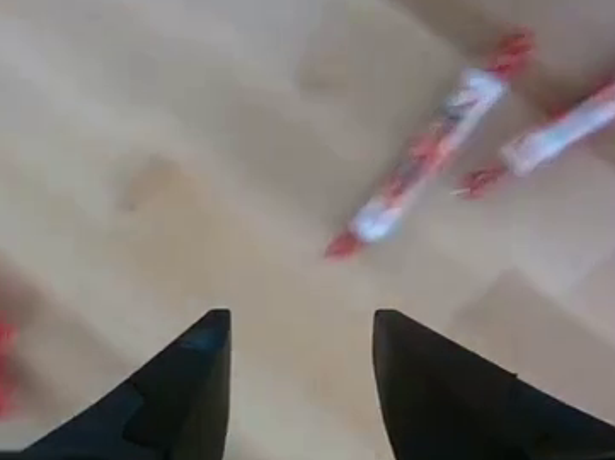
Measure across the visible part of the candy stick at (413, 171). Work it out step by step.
Physical size ≈ 8.9 cm
Endpoints: (348, 255), (522, 34)
Size in pixels = sqrt((522 - 348)^2 + (255 - 34)^2) = 281 px
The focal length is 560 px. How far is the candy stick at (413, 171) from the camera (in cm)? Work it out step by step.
Distance from the camera = focal length * physical size / size in pixels = 560 * 8.9 / 281 = 17.7 cm
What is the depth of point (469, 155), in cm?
17.7
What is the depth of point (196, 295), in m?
0.227
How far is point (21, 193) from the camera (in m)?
0.232
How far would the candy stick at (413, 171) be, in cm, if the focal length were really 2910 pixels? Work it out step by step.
Distance from the camera = focal length * physical size / size in pixels = 2910 * 8.9 / 281 = 92.2 cm
